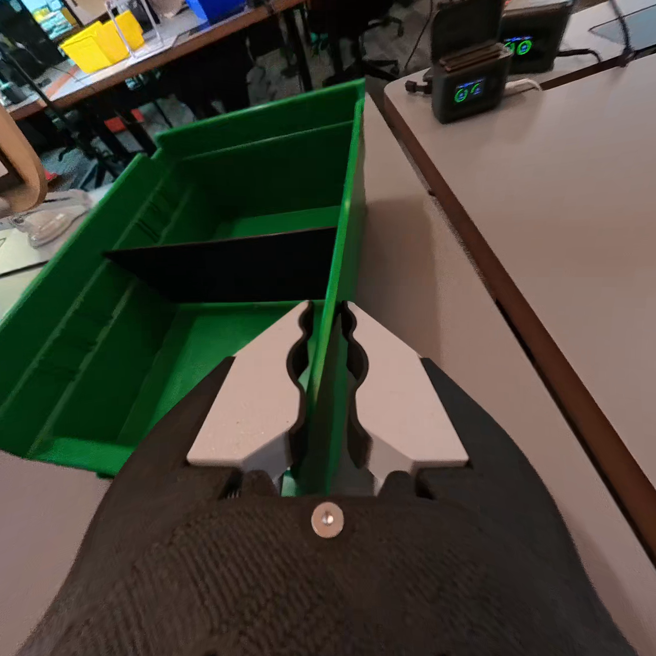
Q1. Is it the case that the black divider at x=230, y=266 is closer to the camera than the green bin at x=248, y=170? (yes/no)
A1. yes

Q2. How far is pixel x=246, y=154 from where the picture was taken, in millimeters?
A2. 277 mm

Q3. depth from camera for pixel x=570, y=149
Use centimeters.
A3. 27.3 cm

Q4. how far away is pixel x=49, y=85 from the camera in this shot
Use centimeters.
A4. 128.6 cm

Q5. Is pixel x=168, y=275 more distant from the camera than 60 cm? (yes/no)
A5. no

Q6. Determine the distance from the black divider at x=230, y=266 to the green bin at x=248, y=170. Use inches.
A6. 5.5 in

